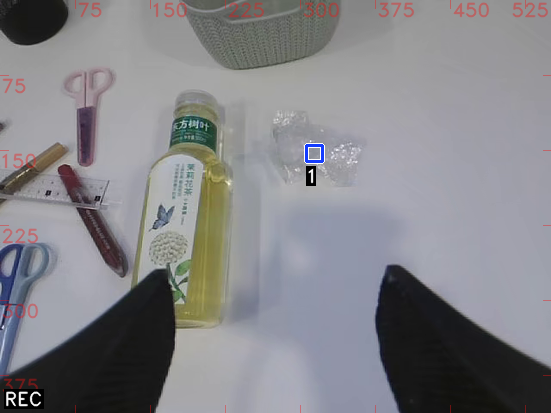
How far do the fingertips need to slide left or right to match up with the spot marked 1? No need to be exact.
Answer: From here, 4cm right.
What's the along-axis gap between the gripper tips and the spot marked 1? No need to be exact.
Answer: Approx. 26cm.
